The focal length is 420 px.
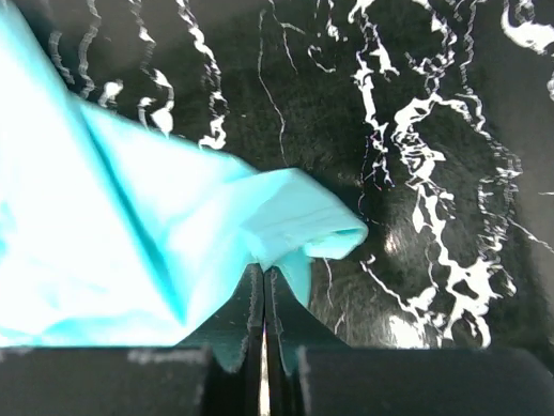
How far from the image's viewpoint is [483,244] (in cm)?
26.7

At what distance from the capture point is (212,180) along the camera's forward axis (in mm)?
267

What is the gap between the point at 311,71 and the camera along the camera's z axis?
28.2cm

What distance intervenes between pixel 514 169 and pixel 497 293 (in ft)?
0.259

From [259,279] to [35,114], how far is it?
0.221m

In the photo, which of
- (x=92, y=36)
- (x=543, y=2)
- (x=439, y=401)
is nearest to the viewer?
(x=439, y=401)

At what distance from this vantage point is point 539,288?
0.262m

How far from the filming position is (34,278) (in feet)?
0.951

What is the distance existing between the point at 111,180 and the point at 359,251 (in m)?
0.172

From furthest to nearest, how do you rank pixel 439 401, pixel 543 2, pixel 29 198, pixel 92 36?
pixel 92 36 > pixel 29 198 > pixel 543 2 > pixel 439 401

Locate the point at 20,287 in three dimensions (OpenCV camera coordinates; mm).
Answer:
(-183, 57, 292)

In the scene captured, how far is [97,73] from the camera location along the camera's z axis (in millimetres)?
316

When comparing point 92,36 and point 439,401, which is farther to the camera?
point 92,36

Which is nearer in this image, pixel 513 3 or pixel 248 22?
pixel 513 3

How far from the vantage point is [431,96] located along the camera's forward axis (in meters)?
0.268

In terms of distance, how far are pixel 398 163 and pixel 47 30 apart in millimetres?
283

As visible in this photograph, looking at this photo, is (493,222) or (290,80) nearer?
(493,222)

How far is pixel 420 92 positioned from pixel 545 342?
0.177m

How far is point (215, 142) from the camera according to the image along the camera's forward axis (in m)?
0.300

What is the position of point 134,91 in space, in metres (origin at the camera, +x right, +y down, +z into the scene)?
(-0.106, -0.086, 0.310)

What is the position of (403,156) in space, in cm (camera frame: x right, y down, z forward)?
(8.2, -3.3, 27.4)

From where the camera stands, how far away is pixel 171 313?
264mm

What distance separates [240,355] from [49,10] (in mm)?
349
